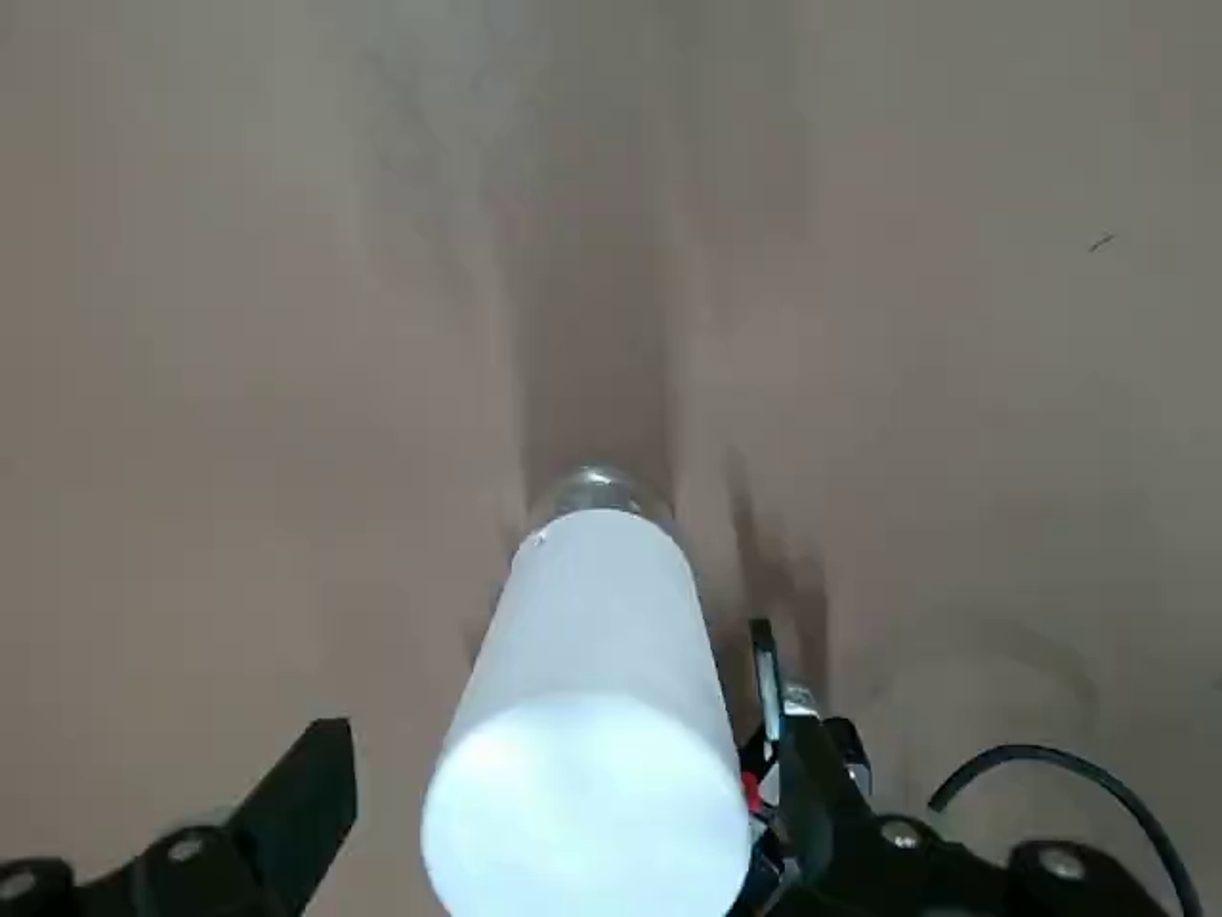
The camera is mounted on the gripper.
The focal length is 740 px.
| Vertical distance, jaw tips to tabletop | 6.1 inches. |
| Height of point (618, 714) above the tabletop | 7.1 inches. |
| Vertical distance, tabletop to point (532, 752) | 7.2 inches. |
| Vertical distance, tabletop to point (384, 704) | 0.0 inches. |
